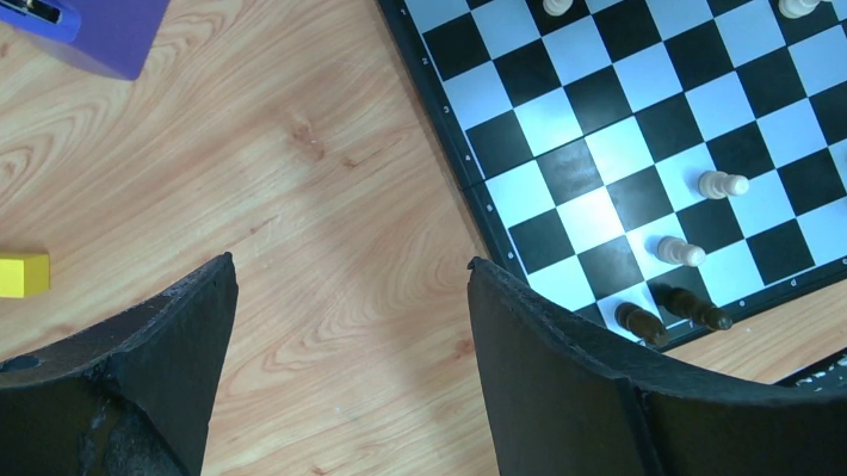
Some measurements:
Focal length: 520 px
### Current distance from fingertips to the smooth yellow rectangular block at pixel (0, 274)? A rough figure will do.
It measures 28 centimeters.

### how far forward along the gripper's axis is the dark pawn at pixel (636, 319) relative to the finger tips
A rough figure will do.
About 6 centimeters, forward only.

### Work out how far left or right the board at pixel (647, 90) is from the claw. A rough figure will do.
17 centimeters to the right or so.

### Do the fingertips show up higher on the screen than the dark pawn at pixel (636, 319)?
Yes.

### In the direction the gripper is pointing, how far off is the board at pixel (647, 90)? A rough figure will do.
16 centimeters in the pointing direction.

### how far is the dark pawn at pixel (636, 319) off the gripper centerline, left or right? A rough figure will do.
Maybe 16 centimeters to the right.

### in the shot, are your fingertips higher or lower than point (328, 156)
The fingertips are lower in the shot.

